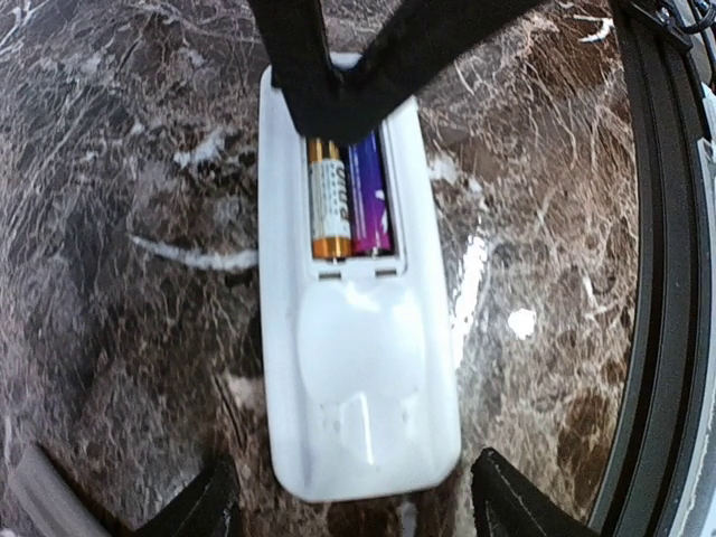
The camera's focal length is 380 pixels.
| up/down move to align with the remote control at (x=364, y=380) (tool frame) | up 0.03 m |
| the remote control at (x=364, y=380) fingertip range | 0.03 m |
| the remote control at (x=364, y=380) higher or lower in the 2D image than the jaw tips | higher |
